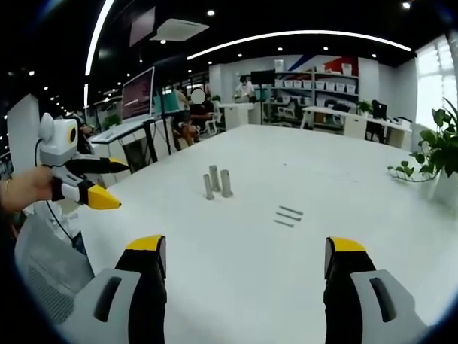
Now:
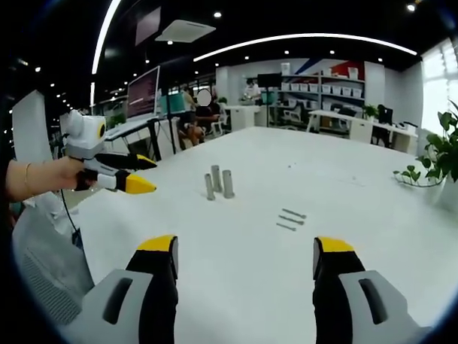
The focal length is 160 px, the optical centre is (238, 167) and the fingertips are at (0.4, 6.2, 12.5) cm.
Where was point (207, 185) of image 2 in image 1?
[206, 185]
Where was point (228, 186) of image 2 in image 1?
[226, 185]
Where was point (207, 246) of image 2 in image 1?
[208, 245]
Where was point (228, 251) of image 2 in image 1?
[228, 248]
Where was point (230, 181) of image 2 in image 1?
[228, 180]
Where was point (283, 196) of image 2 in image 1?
[279, 193]
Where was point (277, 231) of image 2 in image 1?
[275, 228]
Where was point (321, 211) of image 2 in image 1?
[317, 207]
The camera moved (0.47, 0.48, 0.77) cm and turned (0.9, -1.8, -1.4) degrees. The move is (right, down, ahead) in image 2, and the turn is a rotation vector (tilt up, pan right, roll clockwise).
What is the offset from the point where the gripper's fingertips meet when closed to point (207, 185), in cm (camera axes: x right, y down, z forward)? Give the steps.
In image 1: (206, 185)
Lens distortion: small
With the camera's turn undone = (206, 185) rotated by (-0.9, 1.8, 1.4) degrees = (211, 187)
Disparity in x = 211 − 207 = 4 px, too small to triangulate
Depth by eye ≈ 35.9 cm
Right of the camera = (x − centre x) × depth ÷ focal length = (207 − 238) × 35.9 ÷ 160 = -7.0 cm
Down from the camera = (y − centre y) × depth ÷ focal length = (185 − 167) × 35.9 ÷ 160 = 4.0 cm
Offset = (right, down, depth) − fingertips = (-7.0, 4.0, 35.9) − (0.4, 6.2, 12.5) = (-7.4, -2.2, 23.4) cm
If I closed now, would that point be between the fingertips? no
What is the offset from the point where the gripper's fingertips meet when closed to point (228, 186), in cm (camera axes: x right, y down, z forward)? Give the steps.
In image 1: (226, 185)
Lens distortion: small
With the camera's turn undone = (226, 185) rotated by (-0.9, 1.8, 1.4) degrees = (231, 187)
Disparity in x = 231 − 228 = 3 px, too small to triangulate
Depth by eye ≈ 35.2 cm
Right of the camera = (x − centre x) × depth ÷ focal length = (228 − 238) × 35.2 ÷ 160 = -2.2 cm
Down from the camera = (y − centre y) × depth ÷ focal length = (186 − 167) × 35.2 ÷ 160 = 4.2 cm
Offset = (right, down, depth) − fingertips = (-2.2, 4.2, 35.2) − (0.4, 6.2, 12.5) = (-2.6, -2.0, 22.7) cm
If I closed now, would that point be between the fingertips? no
